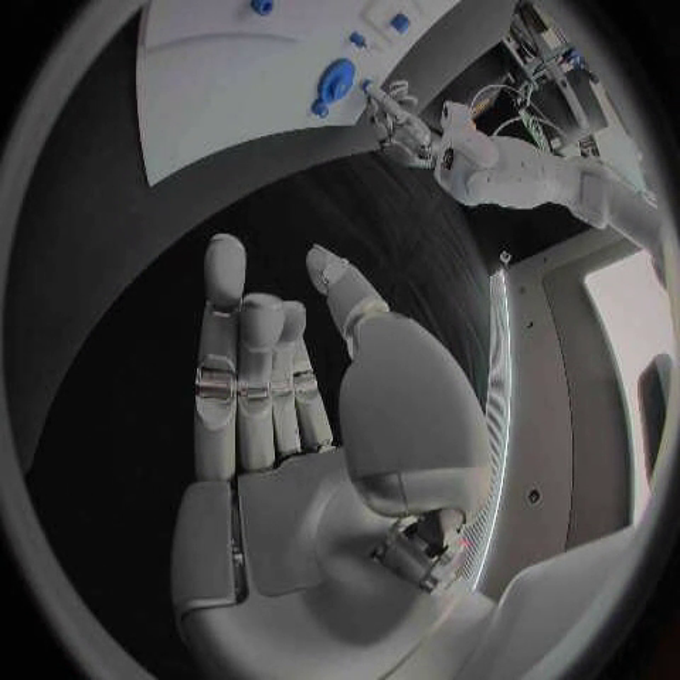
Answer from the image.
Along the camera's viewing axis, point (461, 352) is 1.40 m out.
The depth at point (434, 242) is 1.44 m.
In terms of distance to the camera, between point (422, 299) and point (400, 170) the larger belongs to point (400, 170).
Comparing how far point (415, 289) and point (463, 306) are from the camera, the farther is point (463, 306).
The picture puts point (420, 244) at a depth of 1.29 m.
